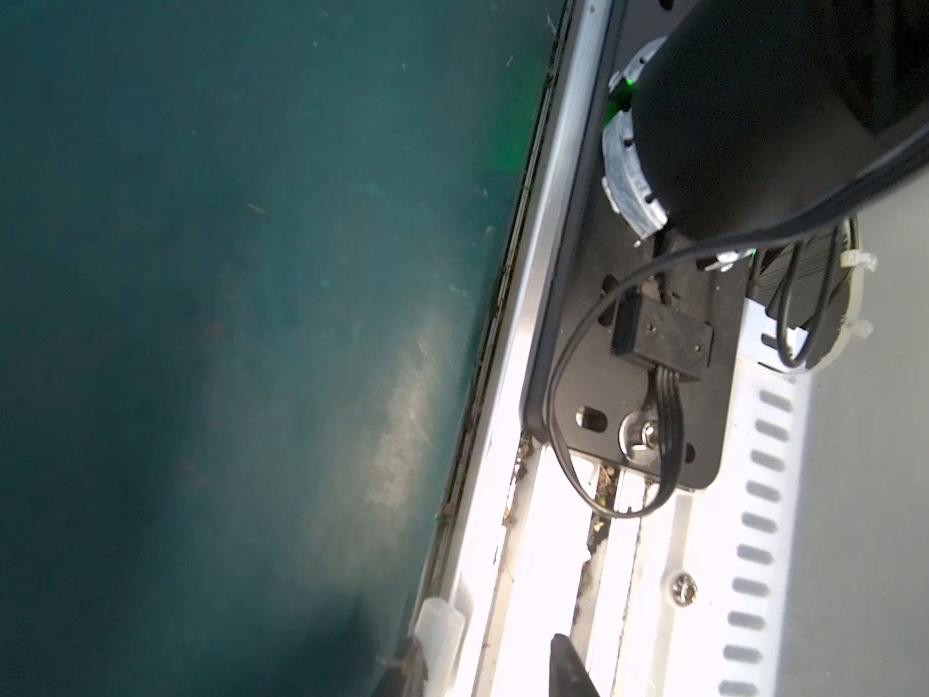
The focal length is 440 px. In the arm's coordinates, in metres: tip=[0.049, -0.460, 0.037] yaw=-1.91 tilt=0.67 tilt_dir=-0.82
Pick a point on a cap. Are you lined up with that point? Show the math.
Cap: pixel (439, 627)
Going straight down, the gripper lands at: (459, 602)
Gap right in the image: about -0.006 m
Gap up in the image: about -0.005 m
Image right, in the arm's axes = (cos(yaw), sin(yaw)) = (cos(-1.91), sin(-1.91)) = (-0.333, -0.943)
Image up, in the arm's axes = (-sin(yaw), cos(yaw)) = (0.943, -0.333)
Move = gap right * image right + gap up * image up = -0.006 * (-0.333, -0.943) + (-0.005) * (0.943, -0.333) = (-0.003, 0.007) m
Goal = tip + move = (0.049, -0.460) + (-0.003, 0.007) = (0.046, -0.453) m
Length of the move = sqrt((-0.003)^2 + 0.007^2) = 0.008 m
Lined up (within 0.02 m)? 0.008 < 0.02, so yes
